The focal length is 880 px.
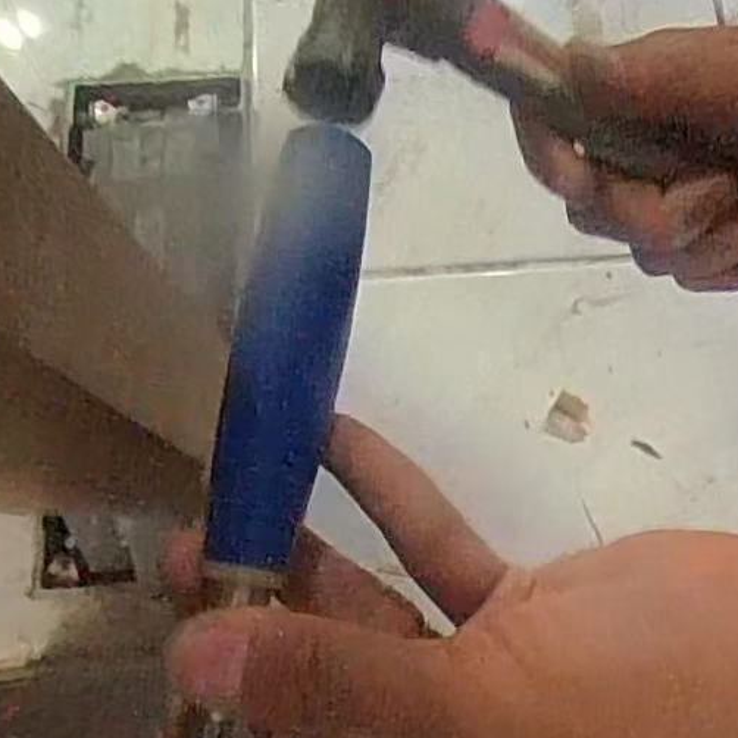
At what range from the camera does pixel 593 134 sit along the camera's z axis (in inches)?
10.19

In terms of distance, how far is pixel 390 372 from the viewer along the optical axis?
1.655ft

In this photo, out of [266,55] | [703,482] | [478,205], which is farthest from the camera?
[266,55]

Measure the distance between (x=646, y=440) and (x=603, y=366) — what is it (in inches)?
1.83

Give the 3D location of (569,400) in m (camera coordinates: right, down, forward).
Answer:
(0.110, 0.017, 0.476)

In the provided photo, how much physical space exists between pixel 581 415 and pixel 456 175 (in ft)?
0.506

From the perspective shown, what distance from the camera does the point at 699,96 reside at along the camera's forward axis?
0.252 meters

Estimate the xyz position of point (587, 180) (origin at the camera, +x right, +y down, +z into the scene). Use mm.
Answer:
(67, -58, 264)

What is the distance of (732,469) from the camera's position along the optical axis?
458mm

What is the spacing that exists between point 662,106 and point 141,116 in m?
0.393

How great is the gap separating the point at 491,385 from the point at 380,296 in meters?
0.085

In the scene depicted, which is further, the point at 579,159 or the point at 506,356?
the point at 506,356

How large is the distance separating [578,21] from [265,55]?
7.81 inches

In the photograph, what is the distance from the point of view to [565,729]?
147 mm

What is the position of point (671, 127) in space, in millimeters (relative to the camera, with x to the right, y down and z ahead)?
(90, -72, 255)

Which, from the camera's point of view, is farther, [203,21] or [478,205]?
[203,21]

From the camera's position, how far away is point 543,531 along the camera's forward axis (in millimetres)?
465

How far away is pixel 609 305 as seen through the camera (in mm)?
481

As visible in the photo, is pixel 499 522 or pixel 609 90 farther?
pixel 499 522

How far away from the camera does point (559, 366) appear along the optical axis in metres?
0.483

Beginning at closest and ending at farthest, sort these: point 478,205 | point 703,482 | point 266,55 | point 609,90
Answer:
point 609,90
point 703,482
point 478,205
point 266,55

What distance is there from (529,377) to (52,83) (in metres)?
0.350

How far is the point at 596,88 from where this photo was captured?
9.98 inches
